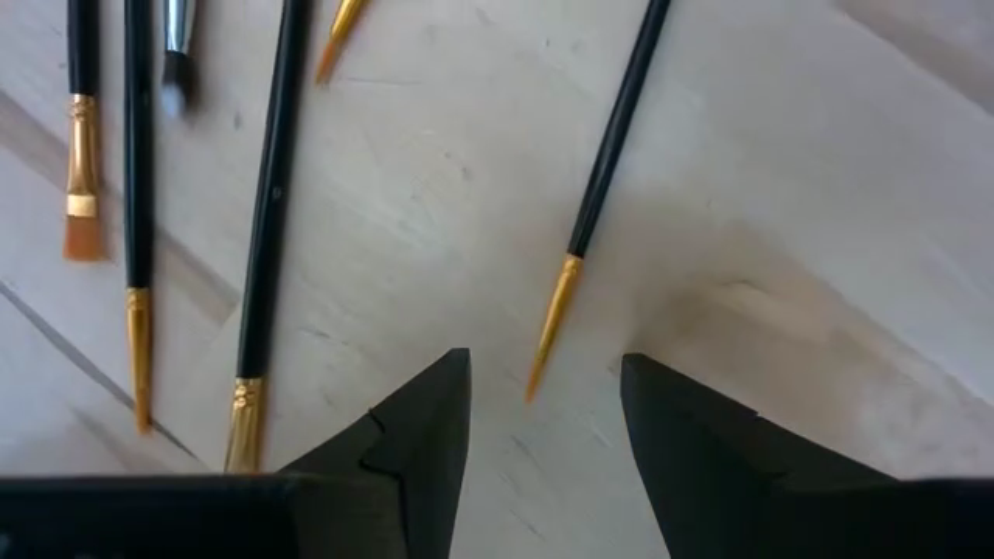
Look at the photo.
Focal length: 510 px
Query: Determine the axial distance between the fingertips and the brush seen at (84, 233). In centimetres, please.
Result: around 3.0 centimetres
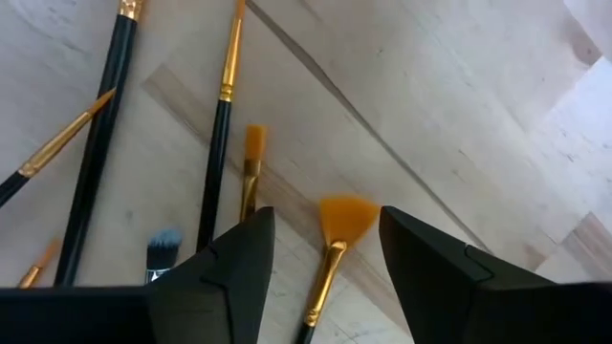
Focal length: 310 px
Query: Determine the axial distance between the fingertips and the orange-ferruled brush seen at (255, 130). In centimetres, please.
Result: around 0.5 centimetres
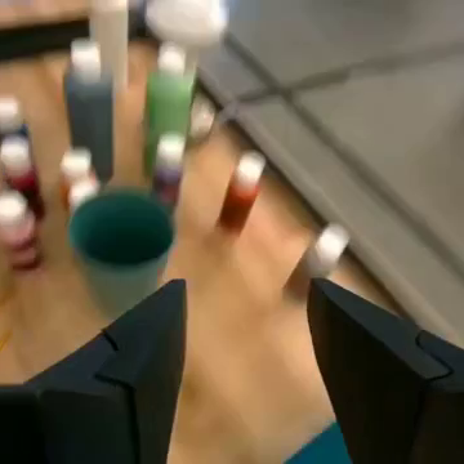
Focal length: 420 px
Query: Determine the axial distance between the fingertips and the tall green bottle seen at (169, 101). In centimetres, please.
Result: around 35.5 centimetres
